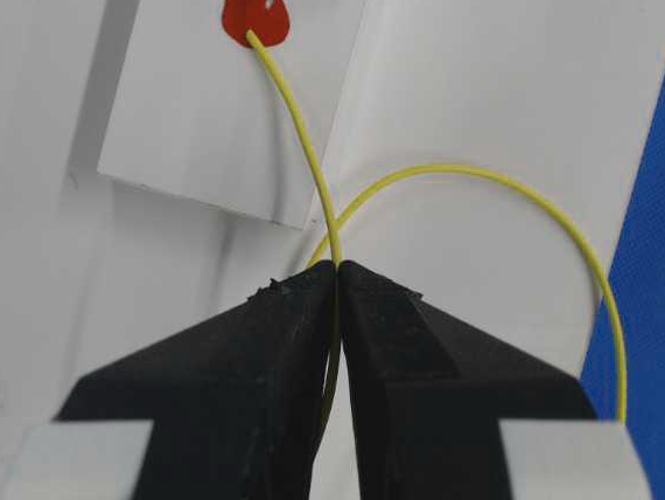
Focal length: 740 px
[request] Depth of point x=158, y=463 from the viewer? (Unit: centimeters) Reply in plain English.
[reply] It's 6.5 cm away.
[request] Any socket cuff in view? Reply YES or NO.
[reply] NO
[request] How far is point x=554, y=358 from me, looking through this camera? (Unit: centimeters) Reply in plain English.
[reply] About 21.8 cm.
[request] Give a pixel on the thin yellow solder, and its distance along the optical axis in centimeters.
[reply] x=300, y=118, 18.4 cm
